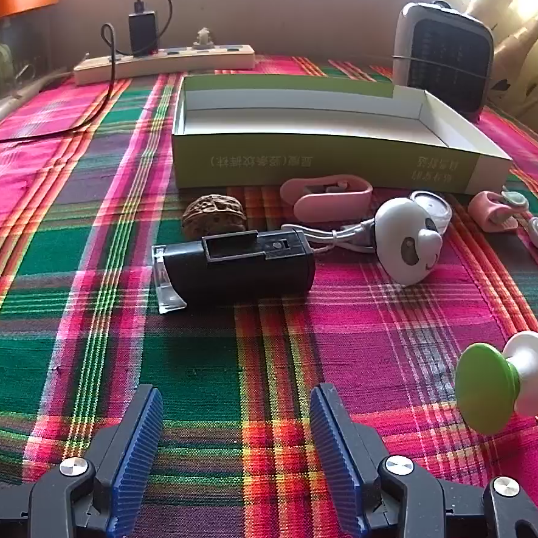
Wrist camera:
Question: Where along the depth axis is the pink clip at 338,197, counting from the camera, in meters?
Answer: About 0.190 m.

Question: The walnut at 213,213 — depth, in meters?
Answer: I'd say 0.169 m.

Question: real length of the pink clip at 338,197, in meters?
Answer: That's around 0.049 m.

